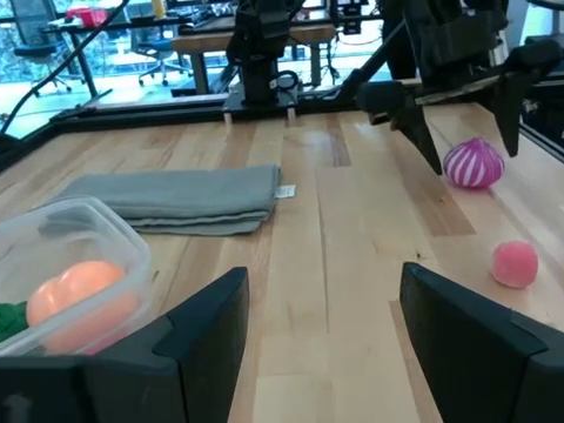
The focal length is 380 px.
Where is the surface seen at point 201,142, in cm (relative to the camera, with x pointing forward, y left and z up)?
(58.3, 12.2, 10.5)

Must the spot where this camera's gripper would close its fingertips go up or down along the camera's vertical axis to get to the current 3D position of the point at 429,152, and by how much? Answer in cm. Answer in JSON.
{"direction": "up", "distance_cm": 8.1}

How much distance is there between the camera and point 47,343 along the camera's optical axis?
0.17 meters

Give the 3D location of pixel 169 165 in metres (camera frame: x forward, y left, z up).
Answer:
(0.520, 0.152, 0.063)

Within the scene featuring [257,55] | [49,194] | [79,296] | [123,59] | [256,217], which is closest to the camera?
[79,296]

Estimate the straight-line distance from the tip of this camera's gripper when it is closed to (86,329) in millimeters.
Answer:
129

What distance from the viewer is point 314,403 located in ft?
0.69

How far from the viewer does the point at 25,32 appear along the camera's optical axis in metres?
3.63

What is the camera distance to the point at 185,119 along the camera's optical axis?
67.2 centimetres

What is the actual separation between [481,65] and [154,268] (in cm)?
36.9

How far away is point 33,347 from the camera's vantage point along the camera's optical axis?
0.16 metres

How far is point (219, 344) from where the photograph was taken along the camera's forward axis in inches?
3.00

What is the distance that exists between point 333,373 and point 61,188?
425mm

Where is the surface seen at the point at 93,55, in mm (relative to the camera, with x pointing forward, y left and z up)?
(3552, 1751, 1447)

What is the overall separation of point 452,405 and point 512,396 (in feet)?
0.07

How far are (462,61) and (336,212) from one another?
0.623ft

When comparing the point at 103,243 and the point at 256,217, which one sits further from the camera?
the point at 256,217

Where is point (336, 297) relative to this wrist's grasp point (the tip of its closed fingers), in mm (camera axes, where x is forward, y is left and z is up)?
(169, -29, -43)

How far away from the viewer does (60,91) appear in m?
3.94

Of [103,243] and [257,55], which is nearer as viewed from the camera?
[103,243]

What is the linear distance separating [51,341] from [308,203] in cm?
27.3

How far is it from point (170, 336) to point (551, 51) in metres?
0.43

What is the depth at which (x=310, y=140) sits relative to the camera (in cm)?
55.3

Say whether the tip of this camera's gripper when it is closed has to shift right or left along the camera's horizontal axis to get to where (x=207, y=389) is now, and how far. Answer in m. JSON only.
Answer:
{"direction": "left", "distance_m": 0.025}

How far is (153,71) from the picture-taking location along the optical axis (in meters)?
3.58

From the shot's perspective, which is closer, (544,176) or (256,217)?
(256,217)

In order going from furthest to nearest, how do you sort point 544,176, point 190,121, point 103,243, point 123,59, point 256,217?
point 123,59 > point 190,121 > point 544,176 > point 256,217 > point 103,243
